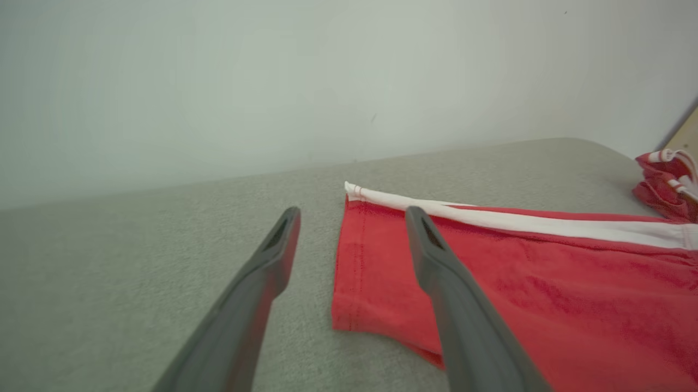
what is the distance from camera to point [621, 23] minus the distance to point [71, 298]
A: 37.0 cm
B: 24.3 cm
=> A
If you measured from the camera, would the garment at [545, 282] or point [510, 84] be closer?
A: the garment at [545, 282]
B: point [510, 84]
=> A
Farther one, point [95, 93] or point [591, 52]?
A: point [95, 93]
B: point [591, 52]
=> B
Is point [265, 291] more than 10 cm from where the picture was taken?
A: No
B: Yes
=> A
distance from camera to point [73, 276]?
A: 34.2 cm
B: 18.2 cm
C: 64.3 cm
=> B
